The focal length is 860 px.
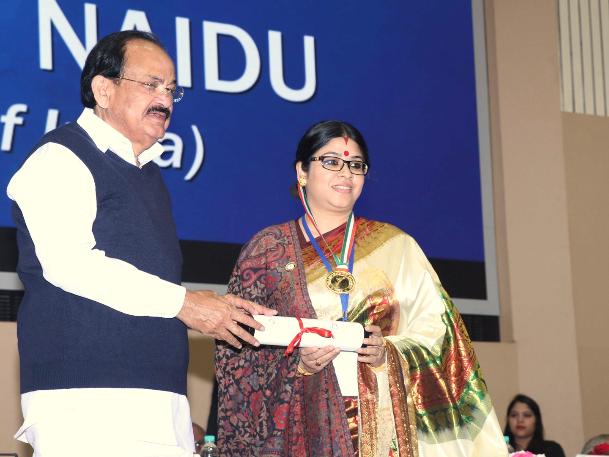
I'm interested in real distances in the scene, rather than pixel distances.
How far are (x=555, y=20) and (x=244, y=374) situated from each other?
15.7ft

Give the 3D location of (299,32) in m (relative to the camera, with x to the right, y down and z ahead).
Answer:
(-0.03, -1.23, 5.44)

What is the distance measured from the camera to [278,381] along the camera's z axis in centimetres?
238

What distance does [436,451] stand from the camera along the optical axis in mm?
2361

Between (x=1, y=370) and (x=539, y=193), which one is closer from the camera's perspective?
(x=1, y=370)

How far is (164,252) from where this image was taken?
72.5 inches

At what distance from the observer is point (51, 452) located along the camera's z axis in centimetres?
162

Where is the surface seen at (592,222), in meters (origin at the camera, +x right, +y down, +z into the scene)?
(2.07, -0.04, 6.20)

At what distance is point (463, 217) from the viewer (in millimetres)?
5791

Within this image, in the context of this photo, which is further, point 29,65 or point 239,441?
point 29,65

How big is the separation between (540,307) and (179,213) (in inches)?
105

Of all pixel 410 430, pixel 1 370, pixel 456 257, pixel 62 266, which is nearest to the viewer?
pixel 62 266

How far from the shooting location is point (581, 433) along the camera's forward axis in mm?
5853

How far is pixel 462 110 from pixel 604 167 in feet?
4.00

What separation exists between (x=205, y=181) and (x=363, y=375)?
2832 mm

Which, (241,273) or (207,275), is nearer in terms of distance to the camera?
(241,273)

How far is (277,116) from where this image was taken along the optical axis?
528 cm

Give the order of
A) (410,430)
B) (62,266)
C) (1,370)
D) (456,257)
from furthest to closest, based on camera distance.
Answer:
(456,257), (1,370), (410,430), (62,266)

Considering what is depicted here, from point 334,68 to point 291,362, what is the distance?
11.3ft

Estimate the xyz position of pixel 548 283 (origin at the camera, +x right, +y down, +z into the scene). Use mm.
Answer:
(1702, 382, 6017)

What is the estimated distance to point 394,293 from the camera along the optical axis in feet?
8.11

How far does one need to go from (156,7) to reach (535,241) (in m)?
3.01

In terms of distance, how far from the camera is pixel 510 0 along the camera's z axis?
6.22m
